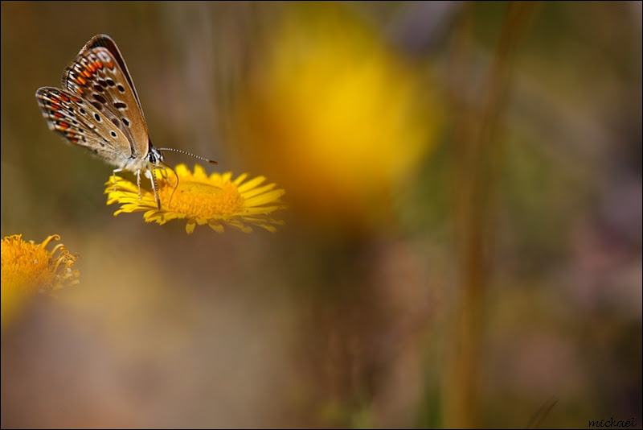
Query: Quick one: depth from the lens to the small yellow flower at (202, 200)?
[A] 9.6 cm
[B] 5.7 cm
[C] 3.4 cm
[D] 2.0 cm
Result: A
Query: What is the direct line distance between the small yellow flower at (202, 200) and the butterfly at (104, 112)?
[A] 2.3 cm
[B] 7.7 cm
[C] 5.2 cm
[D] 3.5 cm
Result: A
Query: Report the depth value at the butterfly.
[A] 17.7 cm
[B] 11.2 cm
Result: B
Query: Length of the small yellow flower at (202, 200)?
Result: 1.9 cm.
